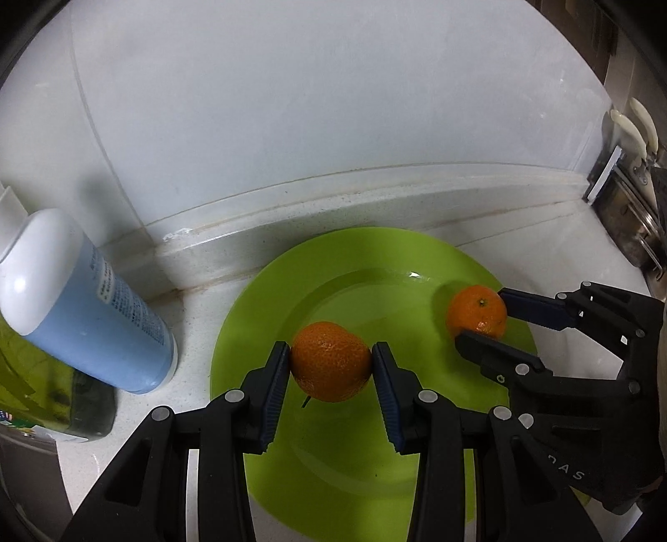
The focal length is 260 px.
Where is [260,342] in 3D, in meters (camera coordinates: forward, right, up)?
(0.149, -0.043, -0.036)

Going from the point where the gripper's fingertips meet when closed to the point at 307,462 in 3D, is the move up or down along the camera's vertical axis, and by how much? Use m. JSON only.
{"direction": "down", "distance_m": 0.065}

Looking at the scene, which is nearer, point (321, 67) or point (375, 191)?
point (321, 67)

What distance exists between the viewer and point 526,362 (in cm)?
8.9

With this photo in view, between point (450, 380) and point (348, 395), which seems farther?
point (450, 380)

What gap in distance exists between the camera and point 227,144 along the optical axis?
0.406 ft

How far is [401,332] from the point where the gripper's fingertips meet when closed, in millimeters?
61

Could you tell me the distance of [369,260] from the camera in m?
0.187

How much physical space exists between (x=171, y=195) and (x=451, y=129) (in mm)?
212

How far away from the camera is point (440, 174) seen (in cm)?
19.6

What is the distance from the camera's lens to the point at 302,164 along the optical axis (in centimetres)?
15.5

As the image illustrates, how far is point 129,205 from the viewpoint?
122 mm

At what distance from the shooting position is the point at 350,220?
0.633 feet

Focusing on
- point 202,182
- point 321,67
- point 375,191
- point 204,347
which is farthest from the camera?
point 375,191

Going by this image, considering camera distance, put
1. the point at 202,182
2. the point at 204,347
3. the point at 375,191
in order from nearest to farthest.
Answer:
the point at 202,182 → the point at 204,347 → the point at 375,191

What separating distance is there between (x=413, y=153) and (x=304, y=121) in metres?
0.092

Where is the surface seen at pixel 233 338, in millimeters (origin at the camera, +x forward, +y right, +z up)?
(146, -59, -34)

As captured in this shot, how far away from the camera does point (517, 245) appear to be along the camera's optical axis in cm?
22.8

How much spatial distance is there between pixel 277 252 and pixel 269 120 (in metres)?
0.099

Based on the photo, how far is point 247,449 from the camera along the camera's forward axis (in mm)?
66

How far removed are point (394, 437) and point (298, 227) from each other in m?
0.150

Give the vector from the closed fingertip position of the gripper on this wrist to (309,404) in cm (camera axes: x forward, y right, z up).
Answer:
(0.8, -1.2, -3.6)

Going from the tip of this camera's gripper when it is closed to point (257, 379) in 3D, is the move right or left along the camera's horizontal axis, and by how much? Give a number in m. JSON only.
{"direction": "left", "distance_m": 0.027}

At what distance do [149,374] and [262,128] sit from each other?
0.525 feet

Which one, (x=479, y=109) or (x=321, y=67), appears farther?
(x=479, y=109)

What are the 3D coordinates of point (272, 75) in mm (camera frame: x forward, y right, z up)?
(99, -30, 109)

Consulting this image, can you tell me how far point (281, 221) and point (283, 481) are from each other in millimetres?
163
